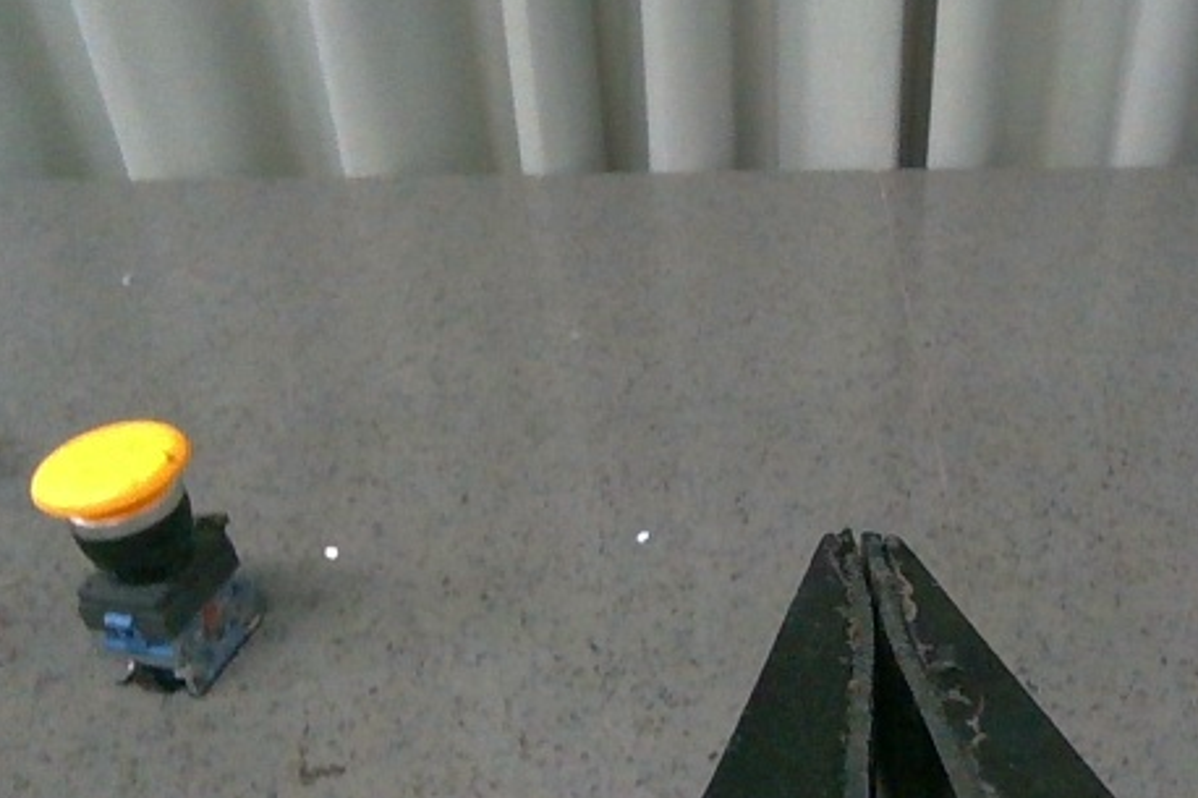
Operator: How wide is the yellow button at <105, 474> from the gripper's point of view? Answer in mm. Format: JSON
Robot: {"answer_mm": 38}
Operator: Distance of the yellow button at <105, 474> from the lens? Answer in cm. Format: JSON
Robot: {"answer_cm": 27.9}
